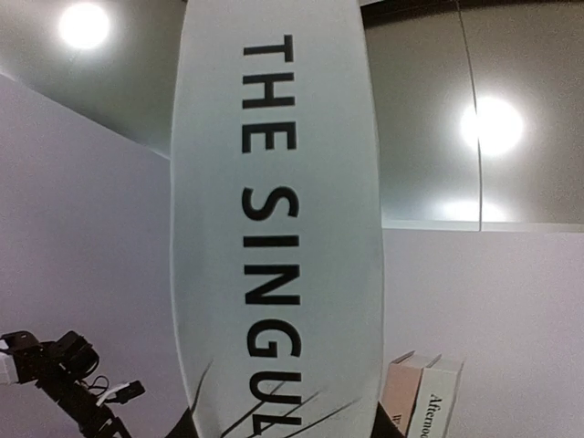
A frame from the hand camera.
Need depth of pixel <419, 220> from the camera. Use meters. Digits only.
0.743
depth of pixel <475, 371>
Use meters. Digits only.
0.540
Tell me which of pixel <525, 80> and pixel <240, 338> sits nearer to the lens.
pixel <240, 338>
Does the camera see pixel <138, 350> from a shorter distance than pixel <541, 307>?
no
What's the depth to pixel <541, 260>? Use meters. Digits only.
0.520
